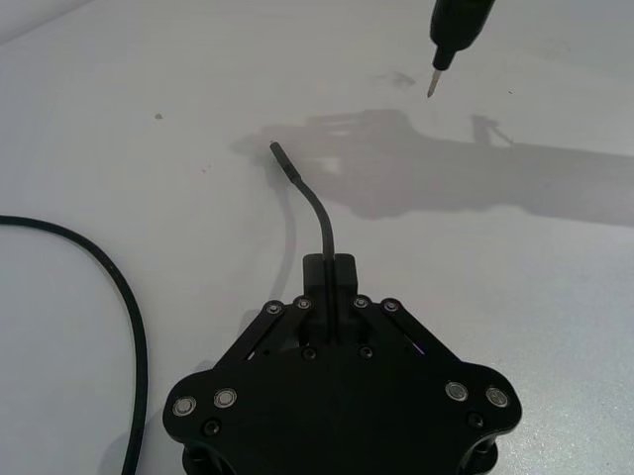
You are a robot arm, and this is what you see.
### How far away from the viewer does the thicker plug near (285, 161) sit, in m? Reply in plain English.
The range from the camera to the thicker plug near (285, 161) is 0.261 m.

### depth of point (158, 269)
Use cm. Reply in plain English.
The depth of point (158, 269) is 20.8 cm.

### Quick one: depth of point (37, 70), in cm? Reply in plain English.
Point (37, 70) has a depth from the camera of 30.0 cm.

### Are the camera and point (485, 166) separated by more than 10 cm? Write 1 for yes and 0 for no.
1

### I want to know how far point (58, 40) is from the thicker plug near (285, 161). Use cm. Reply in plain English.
Measured point to point, point (58, 40) and the thicker plug near (285, 161) are 23.3 cm apart.

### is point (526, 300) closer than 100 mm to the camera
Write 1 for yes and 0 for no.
0

